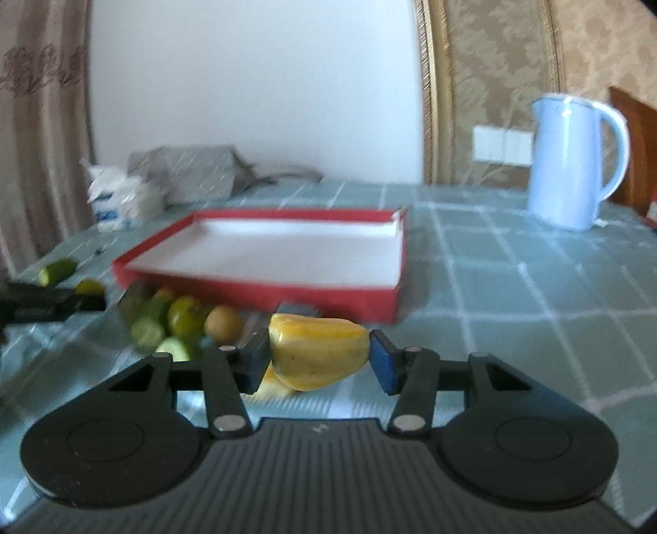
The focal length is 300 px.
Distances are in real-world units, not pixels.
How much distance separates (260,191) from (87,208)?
35.84 inches

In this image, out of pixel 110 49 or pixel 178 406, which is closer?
pixel 178 406

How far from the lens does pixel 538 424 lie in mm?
46

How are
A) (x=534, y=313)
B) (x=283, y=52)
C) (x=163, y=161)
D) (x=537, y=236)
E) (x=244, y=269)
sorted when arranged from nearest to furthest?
(x=534, y=313), (x=244, y=269), (x=537, y=236), (x=163, y=161), (x=283, y=52)

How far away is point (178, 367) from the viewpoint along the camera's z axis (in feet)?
0.274

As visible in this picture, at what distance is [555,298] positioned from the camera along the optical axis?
0.246m

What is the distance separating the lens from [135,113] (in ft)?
2.934

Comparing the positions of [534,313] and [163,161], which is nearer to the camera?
[534,313]

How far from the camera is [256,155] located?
2.919 ft

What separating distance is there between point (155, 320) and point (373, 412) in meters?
0.179

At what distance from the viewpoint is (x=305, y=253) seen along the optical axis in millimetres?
370

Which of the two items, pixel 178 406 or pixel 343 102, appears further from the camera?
pixel 343 102

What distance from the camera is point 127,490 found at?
0.032 meters

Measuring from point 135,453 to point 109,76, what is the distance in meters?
1.372

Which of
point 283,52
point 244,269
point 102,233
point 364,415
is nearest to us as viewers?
point 364,415

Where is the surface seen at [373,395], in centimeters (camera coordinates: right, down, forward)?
(3.4, 8.6, 18.0)

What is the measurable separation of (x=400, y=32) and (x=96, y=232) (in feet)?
3.016

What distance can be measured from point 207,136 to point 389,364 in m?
0.985

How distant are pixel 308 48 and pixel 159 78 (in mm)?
543

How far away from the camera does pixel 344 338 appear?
125mm

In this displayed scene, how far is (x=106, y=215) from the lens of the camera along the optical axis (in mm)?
529

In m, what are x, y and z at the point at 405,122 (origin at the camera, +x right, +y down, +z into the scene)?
(0.239, -0.382, 0.765)

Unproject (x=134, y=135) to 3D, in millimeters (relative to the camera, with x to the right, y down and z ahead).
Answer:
(-697, -471, 934)
